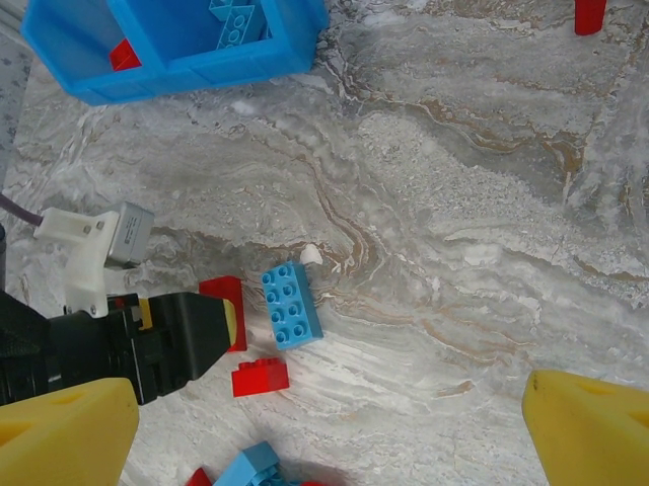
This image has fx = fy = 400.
Operator: Reading the image from its top edge downward, does the blue lego at pixel [289, 299] come after the red lego at pixel [265, 375]?
Robot: no
Operator: If this photo were flipped upside down, would the red lego at pixel [265, 375] appear below the blue lego at pixel [289, 299]?
Robot: no
